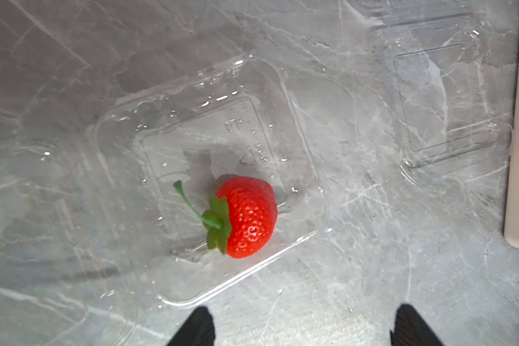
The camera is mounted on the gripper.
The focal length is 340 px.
How far are the fingers' ends from the strawberry @ 237,221? (in meters) Leave out the unit.
0.08

